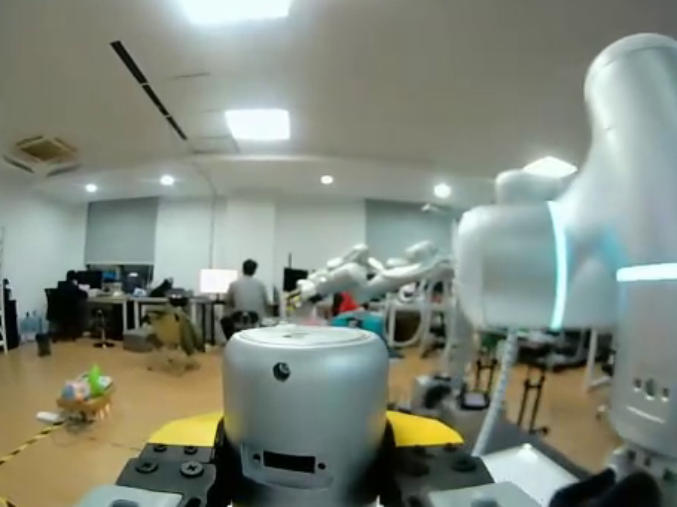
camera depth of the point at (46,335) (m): 2.77
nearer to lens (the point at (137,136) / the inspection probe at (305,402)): inspection probe at (305,402)
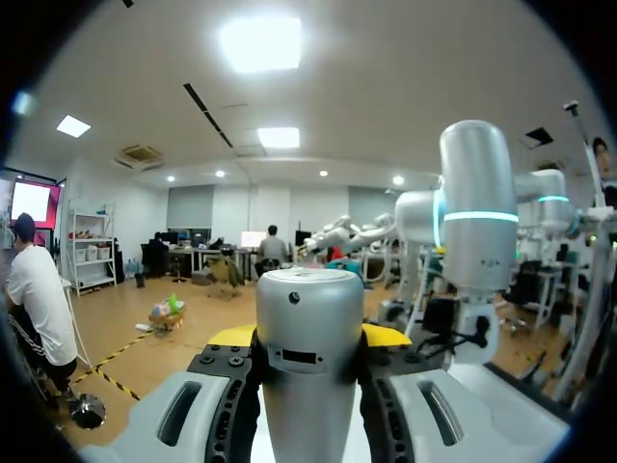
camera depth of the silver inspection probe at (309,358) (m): 0.07
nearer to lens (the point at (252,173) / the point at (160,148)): point at (160,148)
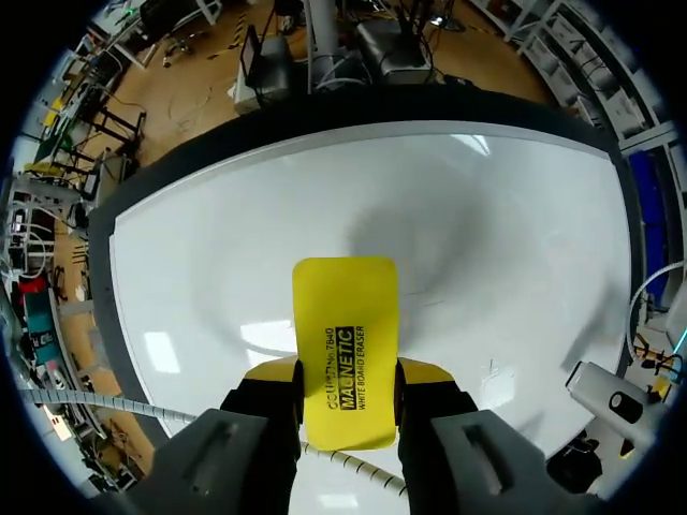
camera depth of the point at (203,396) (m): 0.18
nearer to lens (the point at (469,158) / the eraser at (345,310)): eraser at (345,310)
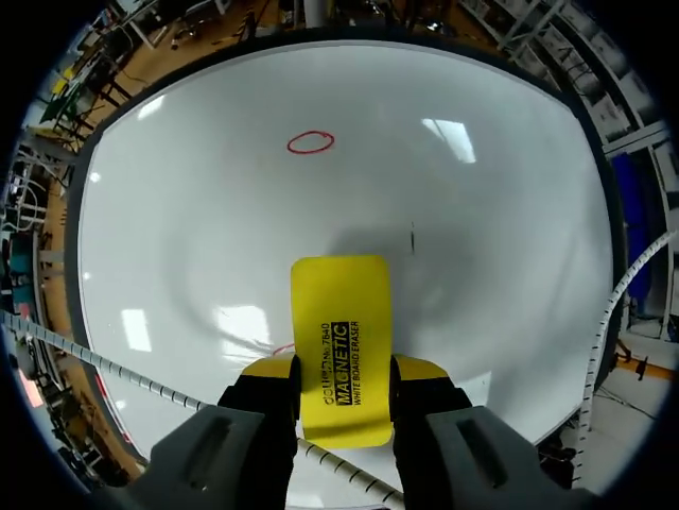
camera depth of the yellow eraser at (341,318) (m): 0.10
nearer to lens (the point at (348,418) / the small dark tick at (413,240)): point at (348,418)
